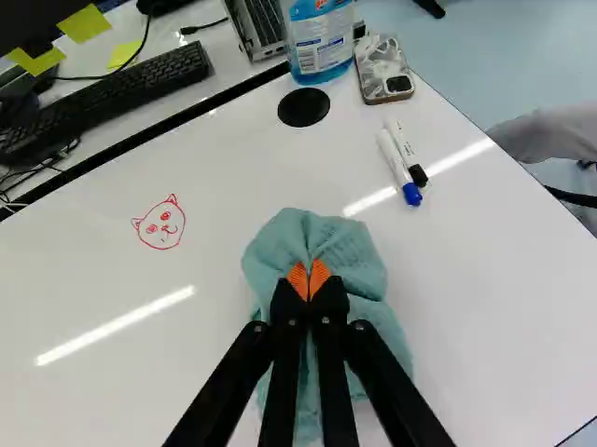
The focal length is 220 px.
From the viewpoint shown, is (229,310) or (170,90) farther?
(170,90)

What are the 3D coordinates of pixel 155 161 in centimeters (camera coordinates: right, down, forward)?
(-26.2, -12.3, 38.1)

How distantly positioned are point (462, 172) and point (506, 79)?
1.73m

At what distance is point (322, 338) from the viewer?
0.12 metres

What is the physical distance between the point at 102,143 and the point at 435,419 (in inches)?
23.42

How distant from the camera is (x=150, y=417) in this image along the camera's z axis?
23.9 centimetres

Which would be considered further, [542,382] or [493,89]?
[493,89]

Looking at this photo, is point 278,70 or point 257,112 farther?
point 278,70

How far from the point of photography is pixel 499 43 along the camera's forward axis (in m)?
1.47

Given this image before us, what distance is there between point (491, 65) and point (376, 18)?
0.96 m

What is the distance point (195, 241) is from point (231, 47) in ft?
1.42

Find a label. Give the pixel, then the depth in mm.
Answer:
(322, 44), 333 mm

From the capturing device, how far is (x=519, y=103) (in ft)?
4.18

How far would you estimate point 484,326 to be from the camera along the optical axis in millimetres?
228

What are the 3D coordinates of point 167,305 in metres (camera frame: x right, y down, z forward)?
(-0.179, 0.095, 0.284)

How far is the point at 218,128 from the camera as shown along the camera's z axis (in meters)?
0.39

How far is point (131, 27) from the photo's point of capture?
554 mm

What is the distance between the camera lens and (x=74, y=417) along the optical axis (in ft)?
0.81
